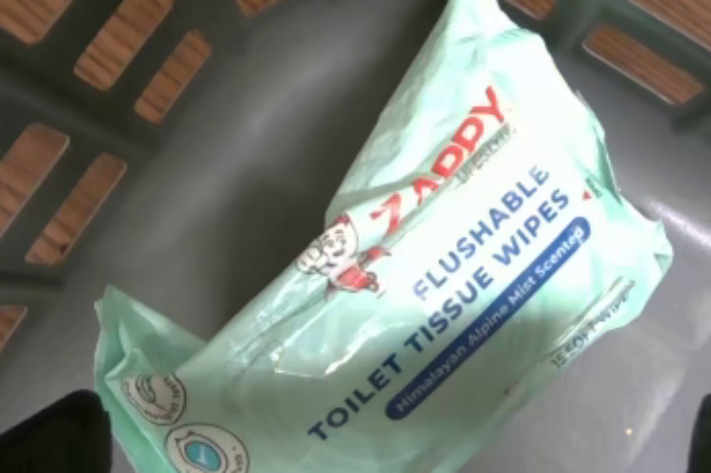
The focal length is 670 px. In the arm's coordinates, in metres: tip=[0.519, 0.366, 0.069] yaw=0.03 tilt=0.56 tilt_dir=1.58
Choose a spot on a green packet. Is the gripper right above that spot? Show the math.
Green packet: at (300, 426)
Going straight down, the gripper lands at: (384, 403)
Gap right in the picture ≈ -0.014 m
Gap up in the picture ≈ -0.005 m
Picture right, in the arm's axes = (cos(yaw), sin(yaw)) = (cos(0.03), sin(0.03)) = (1.000, 0.030)
Picture up, in the arm's axes = (-sin(yaw), cos(yaw)) = (-0.030, 1.000)
Move = gap right · picture right + gap up · picture up = -0.014 · (1.000, 0.030) + (-0.005) · (-0.030, 1.000) = (-0.014, -0.005) m
Target = tip + move = (0.519, 0.366) + (-0.014, -0.005) = (0.505, 0.361) m
Length of the move = √((-0.014)² + (-0.005)²) = 0.015 m
Lined up (within 0.02 m)? 0.015 < 0.02, so yes
